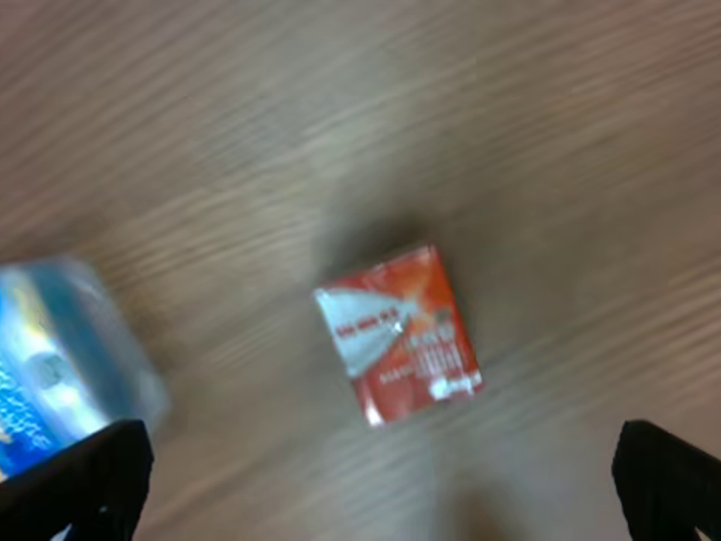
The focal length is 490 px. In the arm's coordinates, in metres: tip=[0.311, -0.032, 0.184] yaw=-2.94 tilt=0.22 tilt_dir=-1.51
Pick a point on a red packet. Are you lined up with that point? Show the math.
Red packet: pixel (388, 307)
Going straight down, the gripper lands at: (367, 265)
Error right in the picture ≈ 0.011 m
Error up in the picture ≈ -0.022 m
Picture right, in the arm's axes = (cos(yaw), sin(yaw)) = (cos(-2.94), sin(-2.94)) = (-0.980, -0.200)
Picture up, in the arm's axes = (-sin(yaw), cos(yaw)) = (0.200, -0.980)
Move = error right × picture right + error up × picture up = 0.011 × (-0.980, -0.200) + (-0.022) × (0.200, -0.980) = (-0.015, 0.019) m
Target = tip + move = (0.311, -0.032) + (-0.015, 0.019) = (0.296, -0.013) m
Distance to move = √((-0.015)² + 0.019²) = 0.024 m
Lined up (within 0.02 m)? 0.024 ≥ 0.02, so no
